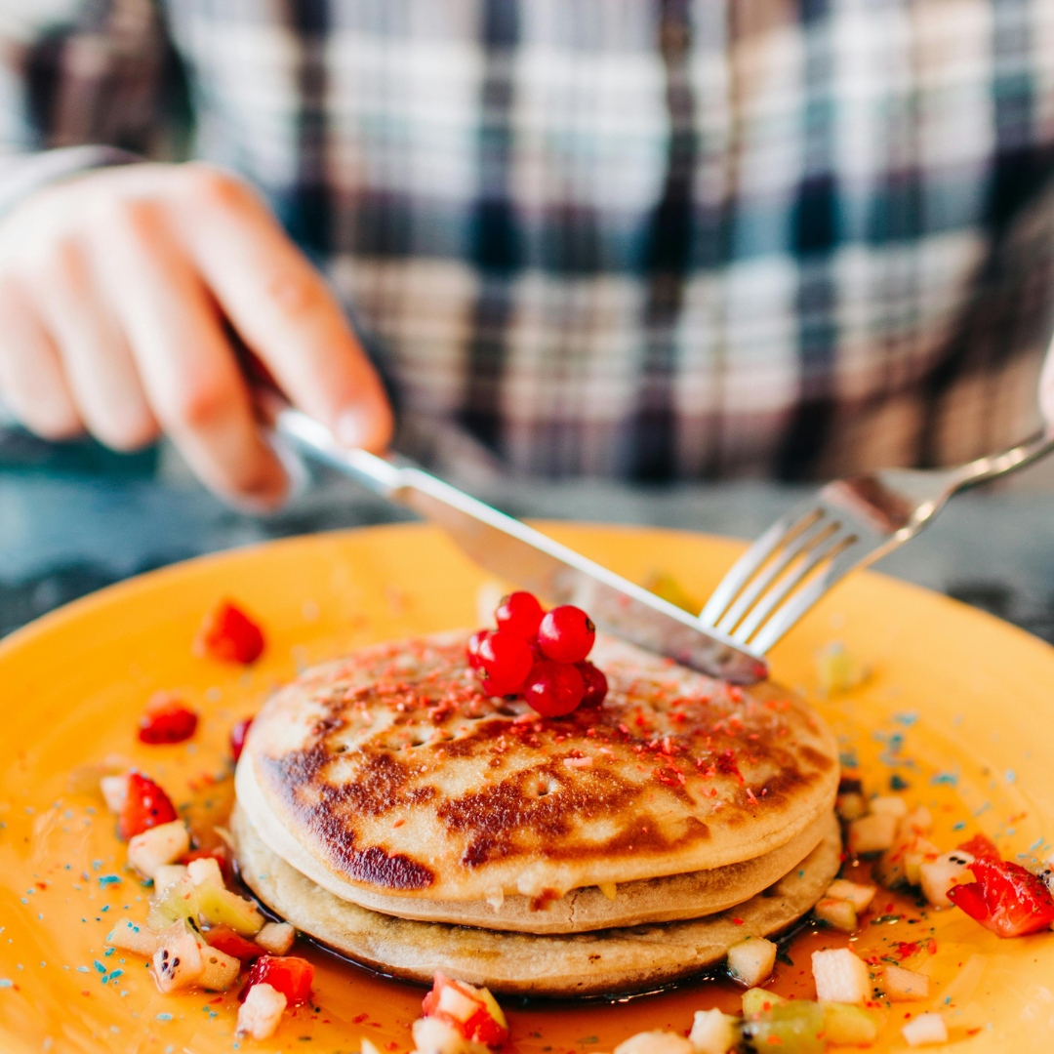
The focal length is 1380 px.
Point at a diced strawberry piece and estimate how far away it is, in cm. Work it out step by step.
Position in the image: (143, 806)
Edges: (127, 840), (153, 781)
Apparent size = sqrt((153 - 127)**2 + (840 - 781)**2) = 64 px
True size ~ 1.3 cm
Distance = focal length * true size / apparent size = 1380 * 1.3 / 64 = 28.0 cm
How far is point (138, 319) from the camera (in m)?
0.352
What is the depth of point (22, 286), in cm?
37.1
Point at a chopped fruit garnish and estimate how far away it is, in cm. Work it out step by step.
Position in the image: (466, 1011)
Edges: (432, 989), (508, 1036)
Apparent size = sqrt((508 - 432)**2 + (1036 - 989)**2) = 89 px
True size ~ 1.5 cm
Distance = focal length * true size / apparent size = 1380 * 1.5 / 89 = 23.3 cm
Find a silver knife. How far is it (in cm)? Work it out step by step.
Position in the image: (534, 557)
Edges: (272, 414), (765, 675)
Apparent size = sqrt((765 - 272)**2 + (675 - 414)**2) = 558 px
True size ~ 12.5 cm
Distance = focal length * true size / apparent size = 1380 * 12.5 / 558 = 30.9 cm
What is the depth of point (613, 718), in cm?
26.7
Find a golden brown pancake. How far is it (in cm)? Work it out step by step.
Position in the image: (531, 951)
Edges: (245, 879), (809, 909)
Apparent size = sqrt((809 - 245)**2 + (909 - 879)**2) = 565 px
True size ~ 9.9 cm
Distance = focal length * true size / apparent size = 1380 * 9.9 / 565 = 24.2 cm
